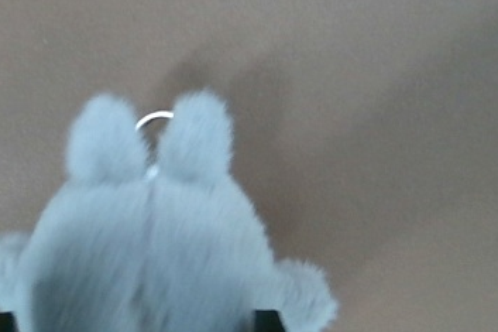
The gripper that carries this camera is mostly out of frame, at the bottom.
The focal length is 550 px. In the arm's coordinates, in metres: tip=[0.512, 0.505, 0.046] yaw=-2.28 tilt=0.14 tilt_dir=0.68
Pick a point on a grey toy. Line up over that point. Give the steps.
Grey toy: at (146, 287)
Spot straight below the gripper: (133, 331)
Offset right in the image ~ 0.008 m
Offset up in the image ~ 0.021 m
Image right, in the arm's axes = (cos(yaw), sin(yaw)) = (cos(-2.28), sin(-2.28)) = (-0.651, -0.759)
Image up, in the arm's axes = (-sin(yaw), cos(yaw)) = (0.759, -0.651)
Move = offset right * image right + offset up * image up = 0.008 * (-0.651, -0.759) + 0.021 * (0.759, -0.651) = (0.011, -0.020) m
Goal = tip + move = (0.512, 0.505) + (0.011, -0.020) = (0.523, 0.485) m
Length of the move = sqrt(0.011**2 + (-0.020)**2) = 0.023 m
Lined up before the move (within 0.02 m)? 0.023 >= 0.02, so no
